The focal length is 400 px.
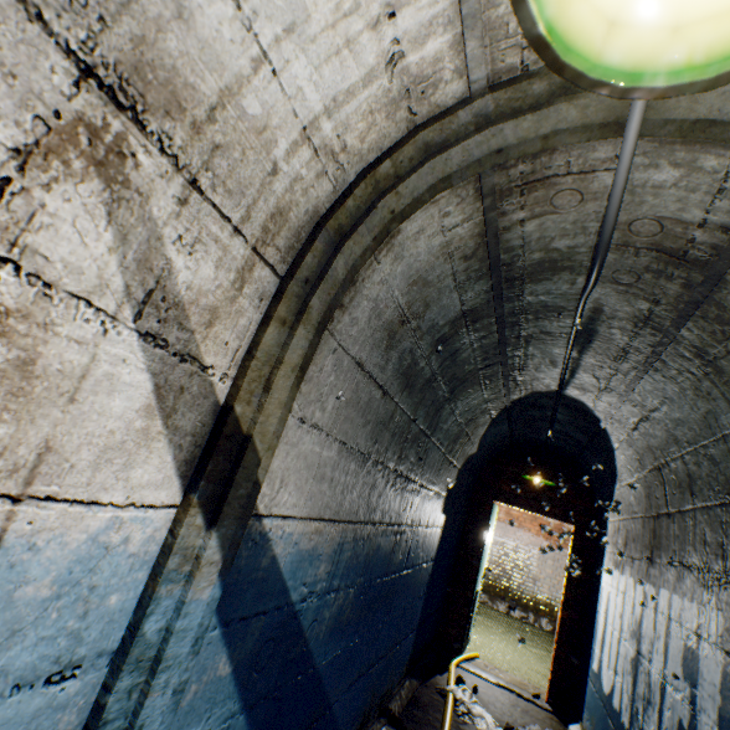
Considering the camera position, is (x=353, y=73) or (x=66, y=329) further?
(x=353, y=73)

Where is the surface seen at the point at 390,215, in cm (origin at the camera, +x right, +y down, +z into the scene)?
(9, -50, 133)

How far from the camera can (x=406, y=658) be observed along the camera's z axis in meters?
3.85

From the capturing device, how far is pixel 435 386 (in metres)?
2.69

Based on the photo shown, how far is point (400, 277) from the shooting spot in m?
1.69

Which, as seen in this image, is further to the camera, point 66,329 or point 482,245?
point 482,245

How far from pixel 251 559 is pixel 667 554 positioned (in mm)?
2935

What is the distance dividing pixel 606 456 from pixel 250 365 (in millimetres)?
4348

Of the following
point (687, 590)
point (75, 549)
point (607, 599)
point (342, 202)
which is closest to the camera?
point (75, 549)

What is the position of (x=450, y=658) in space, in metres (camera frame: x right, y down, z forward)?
(1.12, 3.85, 5.22)

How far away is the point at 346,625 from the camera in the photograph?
221 centimetres

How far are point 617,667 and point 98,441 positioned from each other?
443 centimetres

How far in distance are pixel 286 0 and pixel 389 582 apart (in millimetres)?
3074

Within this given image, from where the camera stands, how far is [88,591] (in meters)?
0.82

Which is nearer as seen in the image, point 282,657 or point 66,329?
point 66,329

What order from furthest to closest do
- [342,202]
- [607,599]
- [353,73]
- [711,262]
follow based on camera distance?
[607,599] → [711,262] → [342,202] → [353,73]

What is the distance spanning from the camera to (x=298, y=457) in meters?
1.45

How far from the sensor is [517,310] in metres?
2.36

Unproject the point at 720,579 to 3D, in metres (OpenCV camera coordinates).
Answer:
(1.78, 1.07, 1.98)

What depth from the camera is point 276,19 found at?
833 millimetres

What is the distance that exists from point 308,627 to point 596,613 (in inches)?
170

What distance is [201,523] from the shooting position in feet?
3.35

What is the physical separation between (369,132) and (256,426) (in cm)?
90
